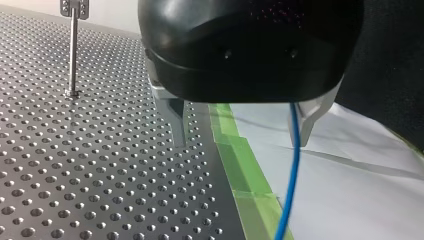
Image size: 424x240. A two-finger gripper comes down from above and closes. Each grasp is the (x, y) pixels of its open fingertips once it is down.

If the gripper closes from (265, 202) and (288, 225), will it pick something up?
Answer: Yes

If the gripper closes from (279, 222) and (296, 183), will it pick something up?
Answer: Yes

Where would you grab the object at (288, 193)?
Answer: [[273, 193], [298, 205]]

